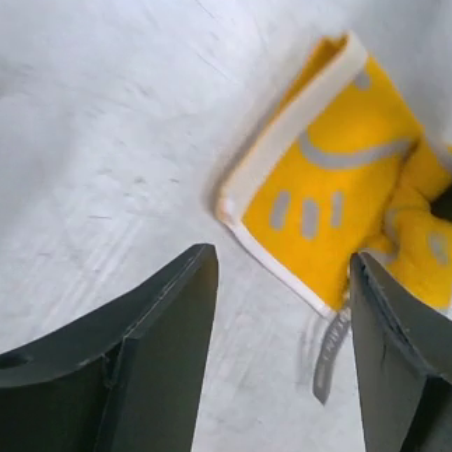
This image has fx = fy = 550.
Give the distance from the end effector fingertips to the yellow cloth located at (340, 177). Looks like 15.9cm.
